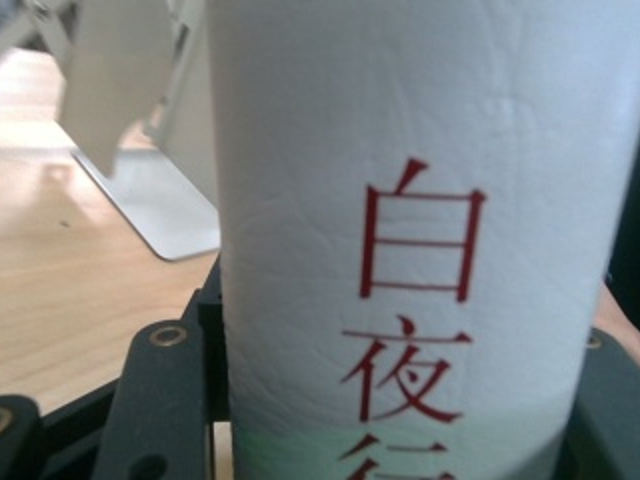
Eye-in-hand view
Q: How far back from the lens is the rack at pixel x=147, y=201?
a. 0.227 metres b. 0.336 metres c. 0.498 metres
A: b.
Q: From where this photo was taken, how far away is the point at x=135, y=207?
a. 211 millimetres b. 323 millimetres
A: b.
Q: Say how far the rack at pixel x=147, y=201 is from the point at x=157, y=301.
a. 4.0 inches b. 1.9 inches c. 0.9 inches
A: a.
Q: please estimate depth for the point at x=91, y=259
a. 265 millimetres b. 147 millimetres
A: a.
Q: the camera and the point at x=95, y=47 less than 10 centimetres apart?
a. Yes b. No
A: b.
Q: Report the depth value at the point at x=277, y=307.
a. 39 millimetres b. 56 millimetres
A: b.
